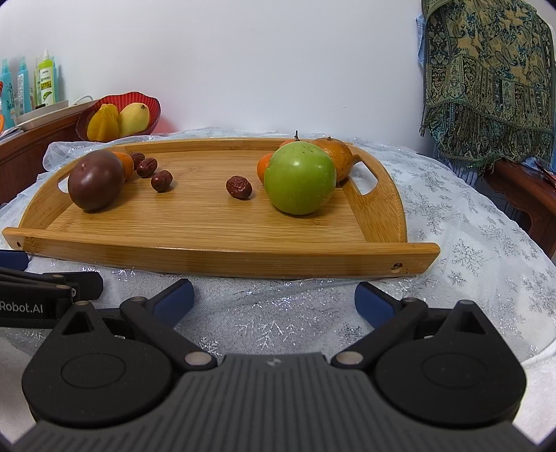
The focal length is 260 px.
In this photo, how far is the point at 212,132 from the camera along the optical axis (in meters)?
0.569

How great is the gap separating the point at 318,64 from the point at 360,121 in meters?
0.192

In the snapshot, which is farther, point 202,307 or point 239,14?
point 239,14

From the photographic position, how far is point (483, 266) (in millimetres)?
174

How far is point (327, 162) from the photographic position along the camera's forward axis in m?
0.191

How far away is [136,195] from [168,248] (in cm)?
13.3

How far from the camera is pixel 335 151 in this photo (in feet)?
0.786

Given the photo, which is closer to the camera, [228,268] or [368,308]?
[368,308]

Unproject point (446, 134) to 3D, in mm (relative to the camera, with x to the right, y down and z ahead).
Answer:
(395, -203, 482)

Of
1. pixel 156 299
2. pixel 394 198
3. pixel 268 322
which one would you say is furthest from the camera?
pixel 394 198

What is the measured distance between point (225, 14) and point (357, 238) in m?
0.659

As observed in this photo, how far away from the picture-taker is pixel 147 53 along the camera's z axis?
1.781 ft

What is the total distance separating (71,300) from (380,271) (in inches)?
7.30

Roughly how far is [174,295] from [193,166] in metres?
0.231

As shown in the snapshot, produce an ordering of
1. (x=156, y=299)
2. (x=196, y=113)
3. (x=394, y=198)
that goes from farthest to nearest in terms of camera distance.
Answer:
(x=196, y=113), (x=394, y=198), (x=156, y=299)

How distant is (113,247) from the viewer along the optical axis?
0.482 ft

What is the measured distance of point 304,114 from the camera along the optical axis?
2.117 ft

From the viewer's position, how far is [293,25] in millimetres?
519

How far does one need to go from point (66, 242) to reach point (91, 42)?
2.572ft

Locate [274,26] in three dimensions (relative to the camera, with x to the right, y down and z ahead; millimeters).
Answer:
(-3, -496, 521)

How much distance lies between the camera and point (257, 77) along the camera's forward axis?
0.595m

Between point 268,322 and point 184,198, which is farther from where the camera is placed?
point 184,198

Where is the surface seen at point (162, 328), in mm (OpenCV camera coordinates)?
(-35, 33, 70)
